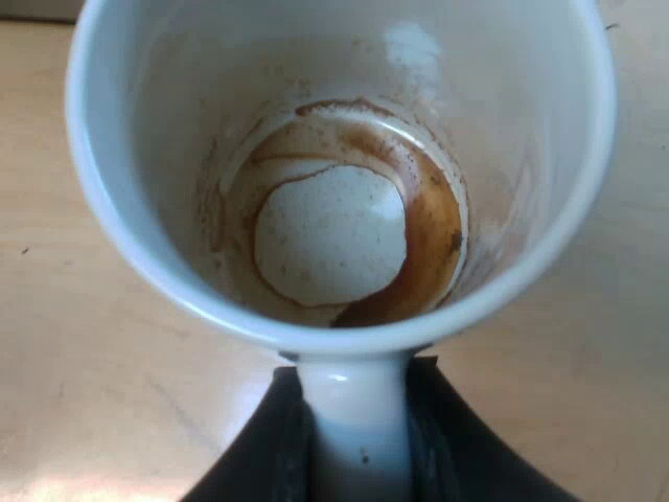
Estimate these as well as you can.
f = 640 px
Tell me how far into the scene the point at (x=164, y=413) sits, measured from the camera.
about 13.5 in
So how far away from us is the point at (x=366, y=335) in this picture?
about 3.4 in
Is it the case that the point at (x=361, y=46) is closer to the camera than the white mug at (x=335, y=157)?
yes
Who's farther from the camera here, the point at (x=109, y=106) or the point at (x=260, y=173)?
the point at (x=260, y=173)
Is the point at (x=562, y=459) at a shallower depth than the point at (x=136, y=40)?
no
